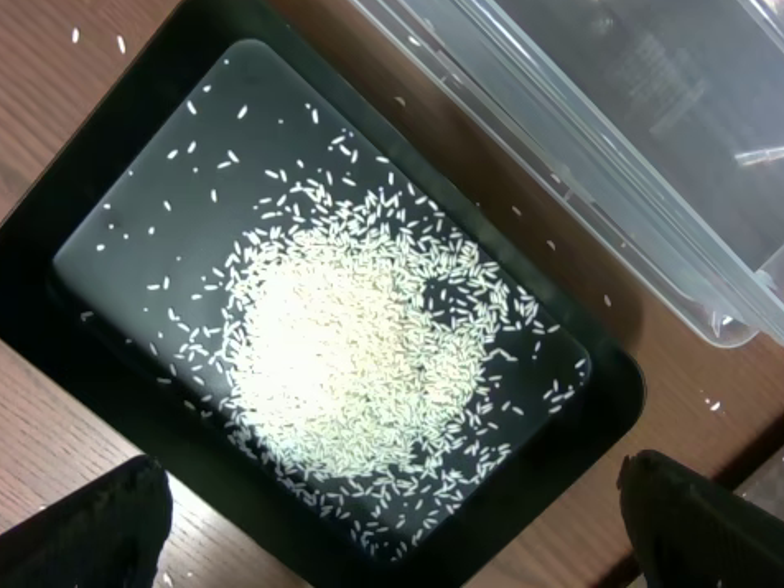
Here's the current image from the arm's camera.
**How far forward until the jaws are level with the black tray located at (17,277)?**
About 16.0 centimeters

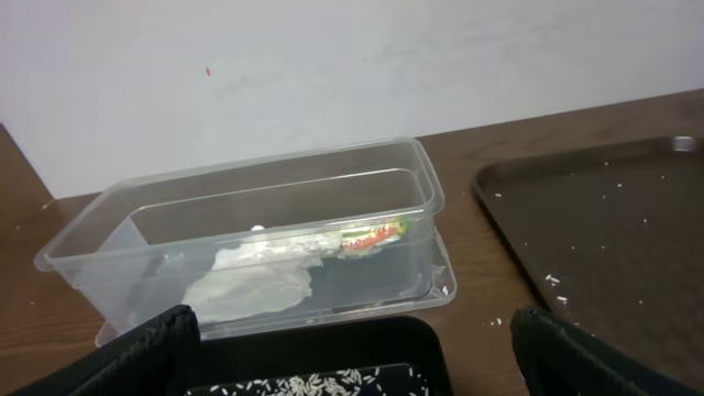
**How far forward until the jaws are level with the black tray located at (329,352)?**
About 11.4 centimeters

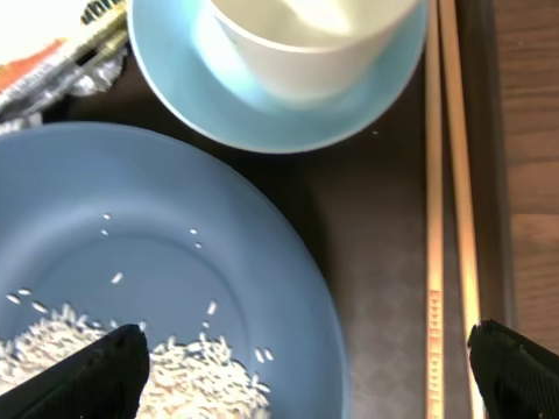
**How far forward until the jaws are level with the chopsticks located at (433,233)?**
About 9.1 centimeters

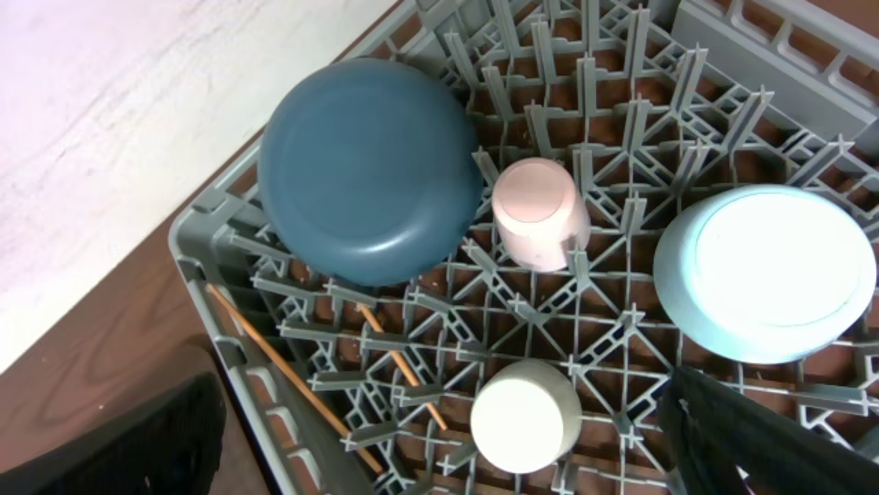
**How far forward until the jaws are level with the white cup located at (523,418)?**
About 13.3 centimeters

